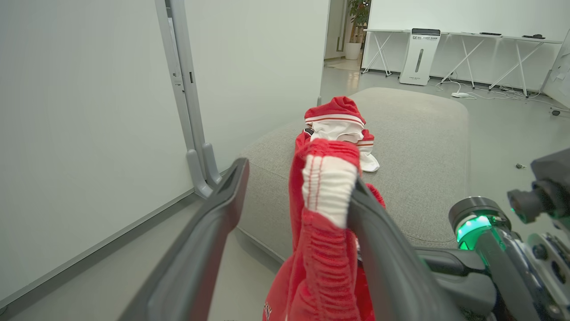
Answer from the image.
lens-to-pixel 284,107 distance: 118.3 centimeters
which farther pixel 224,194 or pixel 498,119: pixel 498,119
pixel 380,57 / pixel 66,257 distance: 407.0 centimeters
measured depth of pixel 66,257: 54.5 centimeters
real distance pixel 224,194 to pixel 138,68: 66.6 centimeters
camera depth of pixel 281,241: 51.3 centimeters
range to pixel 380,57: 349.1 centimeters
